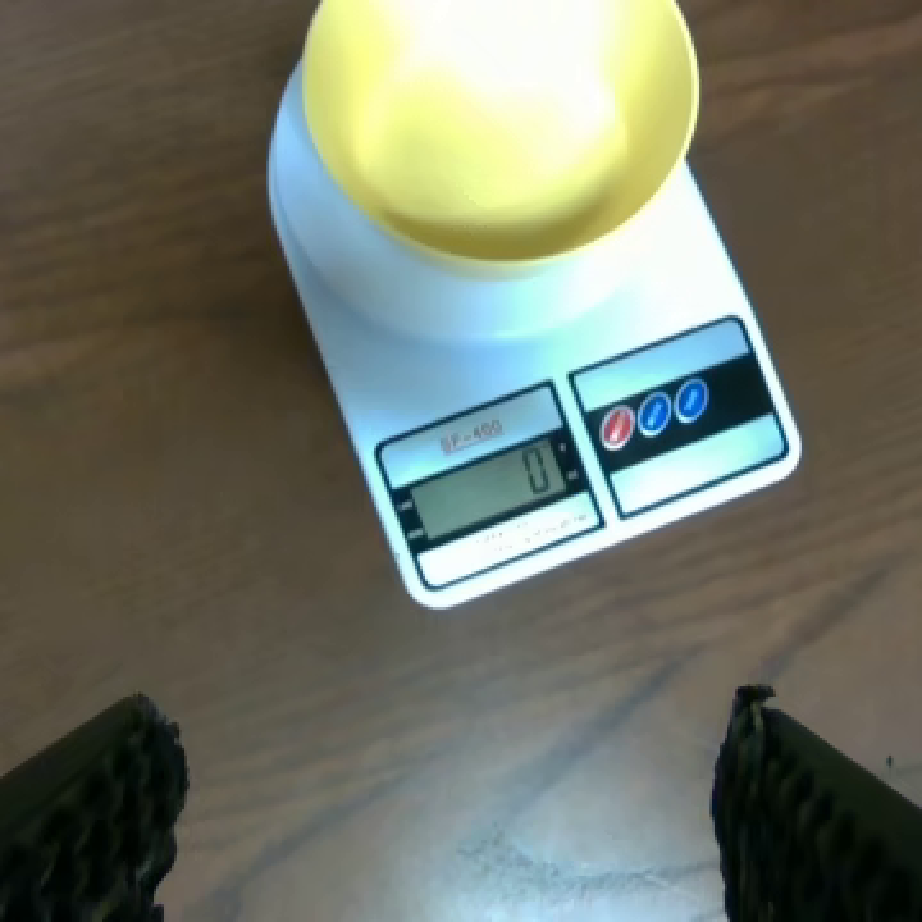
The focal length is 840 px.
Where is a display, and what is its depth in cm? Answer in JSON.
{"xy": [498, 485], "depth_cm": 29.3}
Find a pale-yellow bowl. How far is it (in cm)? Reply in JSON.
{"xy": [498, 111], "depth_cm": 28.6}
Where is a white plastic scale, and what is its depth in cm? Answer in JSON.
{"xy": [562, 398], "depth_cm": 29.5}
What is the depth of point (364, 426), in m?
0.291
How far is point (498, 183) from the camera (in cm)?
28.2
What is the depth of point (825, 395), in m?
0.319
